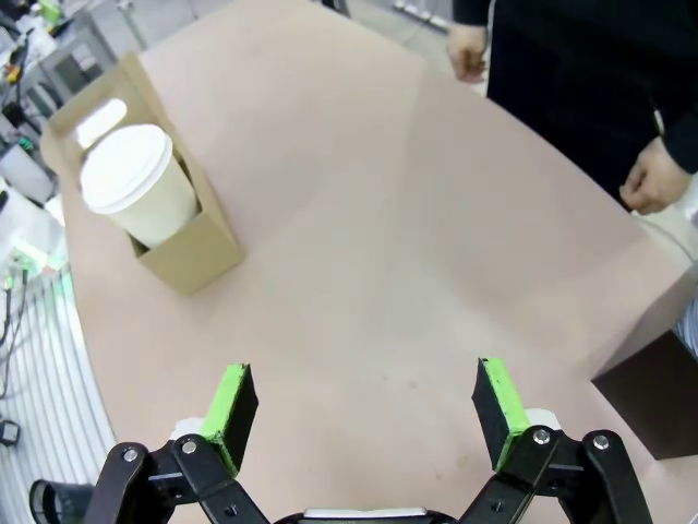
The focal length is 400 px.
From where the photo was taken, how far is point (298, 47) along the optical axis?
61.2 cm

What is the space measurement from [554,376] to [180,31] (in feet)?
3.21

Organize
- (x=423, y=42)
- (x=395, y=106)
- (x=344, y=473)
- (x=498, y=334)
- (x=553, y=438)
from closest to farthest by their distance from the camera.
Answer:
(x=553, y=438) → (x=344, y=473) → (x=498, y=334) → (x=395, y=106) → (x=423, y=42)

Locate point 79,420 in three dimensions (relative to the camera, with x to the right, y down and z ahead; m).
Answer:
(-0.442, 0.248, 0.515)

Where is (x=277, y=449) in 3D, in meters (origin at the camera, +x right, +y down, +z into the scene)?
(-0.064, 0.160, 0.329)

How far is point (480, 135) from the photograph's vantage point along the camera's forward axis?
0.45 metres

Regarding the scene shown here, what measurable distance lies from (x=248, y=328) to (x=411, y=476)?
8.28 inches

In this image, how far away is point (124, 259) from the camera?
0.46m

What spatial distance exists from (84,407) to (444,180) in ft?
2.09

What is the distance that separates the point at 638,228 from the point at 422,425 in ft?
1.04

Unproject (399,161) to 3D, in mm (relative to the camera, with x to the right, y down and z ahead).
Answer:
(60, -127, 452)

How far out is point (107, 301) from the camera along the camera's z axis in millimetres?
437

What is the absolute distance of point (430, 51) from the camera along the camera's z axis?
1969 millimetres

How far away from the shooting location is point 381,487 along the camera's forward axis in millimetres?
300

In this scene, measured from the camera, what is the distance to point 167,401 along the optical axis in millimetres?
366

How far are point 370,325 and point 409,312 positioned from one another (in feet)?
0.13

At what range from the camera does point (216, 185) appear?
487mm

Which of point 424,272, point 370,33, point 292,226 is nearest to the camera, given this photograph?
point 424,272

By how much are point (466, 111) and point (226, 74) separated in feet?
1.35

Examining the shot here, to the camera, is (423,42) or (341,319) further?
(423,42)

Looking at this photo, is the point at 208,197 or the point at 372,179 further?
the point at 372,179

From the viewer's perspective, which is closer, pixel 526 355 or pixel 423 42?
pixel 526 355

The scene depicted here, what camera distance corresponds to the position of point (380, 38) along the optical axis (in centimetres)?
58.4
